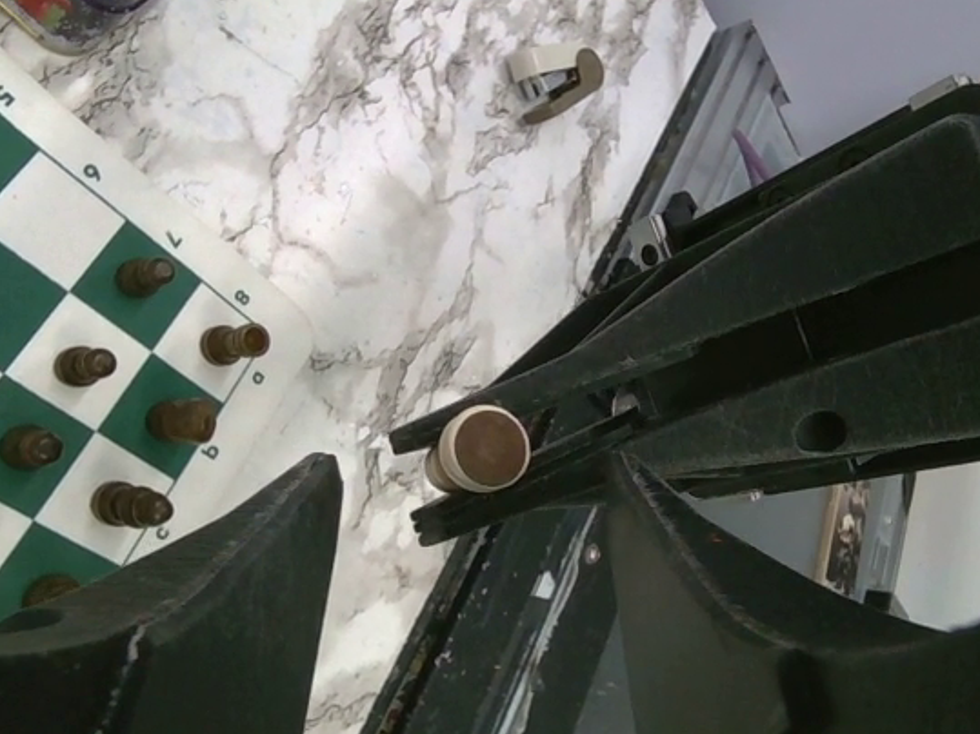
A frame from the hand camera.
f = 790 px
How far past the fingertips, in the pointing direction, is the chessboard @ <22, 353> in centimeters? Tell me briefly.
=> Roughly 10.2 cm ahead of the tips.
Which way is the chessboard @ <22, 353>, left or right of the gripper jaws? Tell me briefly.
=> I'm going with left.
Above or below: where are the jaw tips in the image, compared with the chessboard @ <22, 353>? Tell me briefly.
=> In the image, the jaw tips are below the chessboard @ <22, 353>.
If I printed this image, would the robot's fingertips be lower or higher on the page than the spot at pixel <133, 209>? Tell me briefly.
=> The robot's fingertips are lower in the image.
